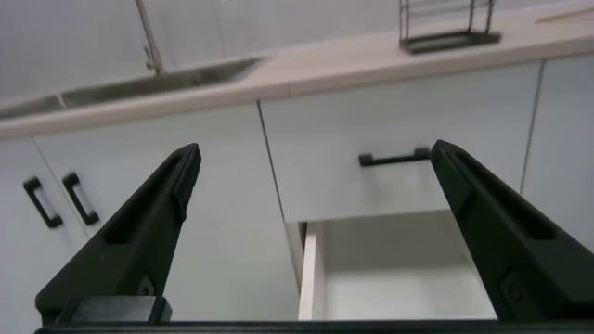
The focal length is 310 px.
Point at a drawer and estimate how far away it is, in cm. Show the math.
Location: (467, 109)
Edges: (274, 167), (528, 130)
Size in the image = √((528 - 274)² + (167 - 130)²) = 257 px
Actual size ≈ 37.1 cm
Depth = focal length × actual size / size in the image = 310 × 37.1 / 257 = 44.8 cm
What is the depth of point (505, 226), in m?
0.085
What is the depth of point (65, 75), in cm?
105.4
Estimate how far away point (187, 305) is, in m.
0.627
